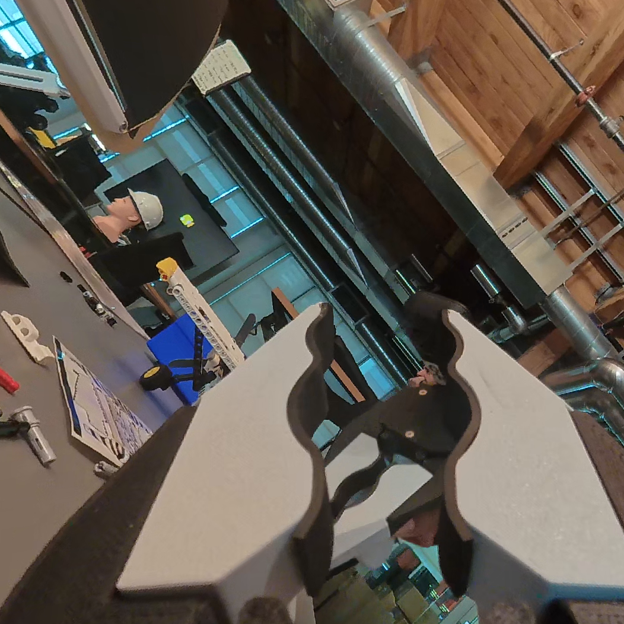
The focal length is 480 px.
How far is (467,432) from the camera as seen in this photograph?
0.084m

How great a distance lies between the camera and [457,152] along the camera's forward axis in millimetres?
3109

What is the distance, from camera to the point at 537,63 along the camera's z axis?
9.821ft

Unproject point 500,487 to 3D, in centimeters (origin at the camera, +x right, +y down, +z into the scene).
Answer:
(3.1, 2.9, 7.0)

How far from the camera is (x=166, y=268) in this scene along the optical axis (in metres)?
0.455

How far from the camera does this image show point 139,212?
3.255 m

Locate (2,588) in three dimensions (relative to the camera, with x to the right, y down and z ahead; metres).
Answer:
(-0.076, 0.071, 0.130)

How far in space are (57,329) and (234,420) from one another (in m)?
0.333

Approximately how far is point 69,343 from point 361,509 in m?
0.249

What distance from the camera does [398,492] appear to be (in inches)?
10.47

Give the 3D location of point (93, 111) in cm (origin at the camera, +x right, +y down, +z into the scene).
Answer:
(-19.8, -18.5, 52.3)

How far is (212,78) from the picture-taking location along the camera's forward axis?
9.830 feet

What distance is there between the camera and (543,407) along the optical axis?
8.6 cm

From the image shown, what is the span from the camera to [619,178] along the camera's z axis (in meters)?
2.920
